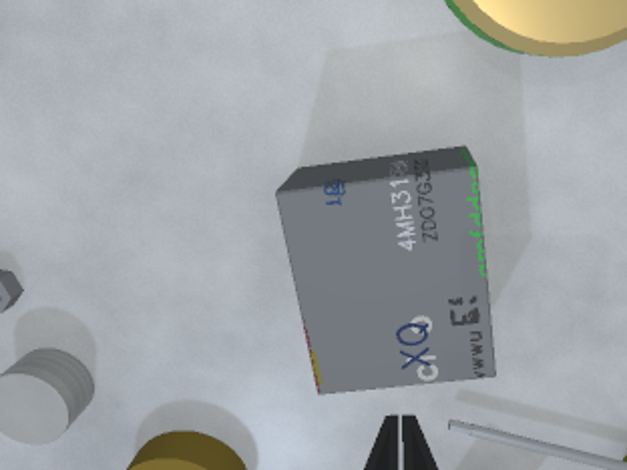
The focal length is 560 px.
### camera to the cylinder located at (39, 396) distance pls
Give it in cm. Tell me briefly.
Close to 25.2 cm.

### camera to the point at (491, 117) distance pls
Give it in cm. Tell me briefly.
Close to 20.5 cm.

### camera to the box located at (390, 270) distance pls
Give it in cm. Tell me briefly.
Close to 18.8 cm.

